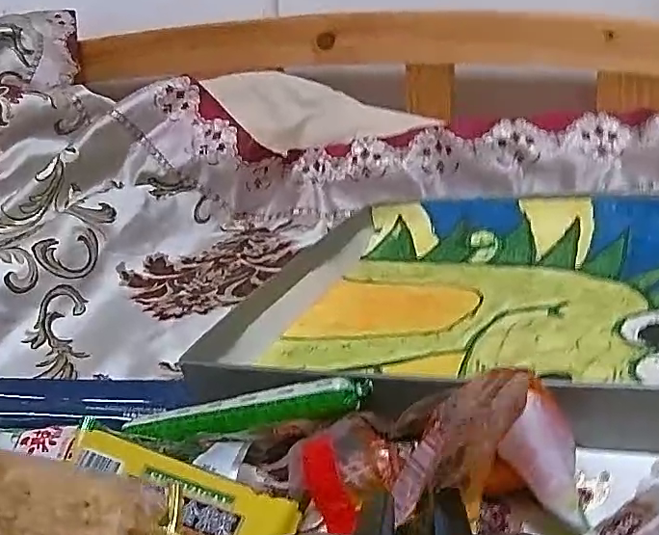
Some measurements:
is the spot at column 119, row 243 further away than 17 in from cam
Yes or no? Yes.
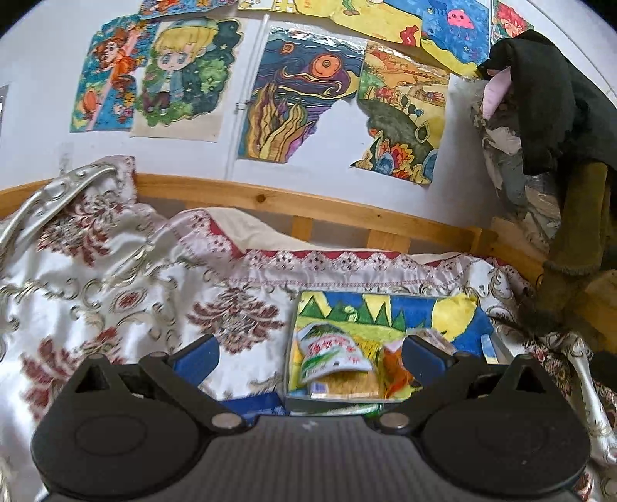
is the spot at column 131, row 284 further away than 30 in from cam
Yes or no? No.
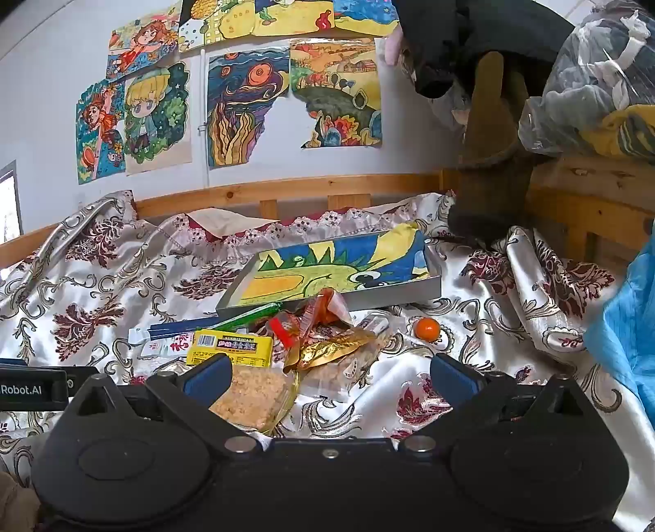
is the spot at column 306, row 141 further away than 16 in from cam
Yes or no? Yes.
